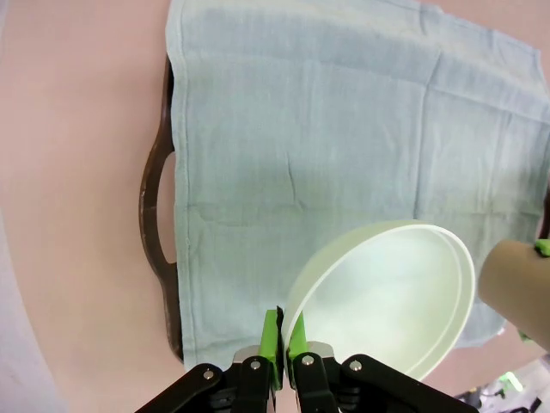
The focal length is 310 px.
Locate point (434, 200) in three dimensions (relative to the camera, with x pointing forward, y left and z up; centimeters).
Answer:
(25.2, -14.6, 1.2)

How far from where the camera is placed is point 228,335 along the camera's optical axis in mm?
247

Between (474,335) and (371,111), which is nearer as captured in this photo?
(371,111)

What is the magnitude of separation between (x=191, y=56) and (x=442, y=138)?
0.213 meters

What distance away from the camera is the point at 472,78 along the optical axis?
0.230 meters

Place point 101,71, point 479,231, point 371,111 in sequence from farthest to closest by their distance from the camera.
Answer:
point 479,231 → point 371,111 → point 101,71

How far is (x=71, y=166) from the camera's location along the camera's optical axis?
19.2 centimetres

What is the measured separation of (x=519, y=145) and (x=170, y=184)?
35.4 centimetres

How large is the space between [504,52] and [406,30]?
157mm

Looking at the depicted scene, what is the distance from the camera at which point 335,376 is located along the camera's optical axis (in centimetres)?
10.3

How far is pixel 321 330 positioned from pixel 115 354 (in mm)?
197

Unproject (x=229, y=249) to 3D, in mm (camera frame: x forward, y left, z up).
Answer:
(235, 31, -28)

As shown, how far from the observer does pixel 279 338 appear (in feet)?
0.436

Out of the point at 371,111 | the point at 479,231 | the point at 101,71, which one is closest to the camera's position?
the point at 101,71

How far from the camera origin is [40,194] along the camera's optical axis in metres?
0.191

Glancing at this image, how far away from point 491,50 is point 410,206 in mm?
203

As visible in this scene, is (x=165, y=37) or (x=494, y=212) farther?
(x=494, y=212)

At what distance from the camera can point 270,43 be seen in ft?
0.607

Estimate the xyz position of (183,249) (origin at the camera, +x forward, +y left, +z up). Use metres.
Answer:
(0.228, 0.066, -0.028)

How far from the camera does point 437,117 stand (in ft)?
0.764

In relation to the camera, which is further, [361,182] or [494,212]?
[494,212]

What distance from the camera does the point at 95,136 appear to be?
19.0 centimetres

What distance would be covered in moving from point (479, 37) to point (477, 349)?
0.397 meters
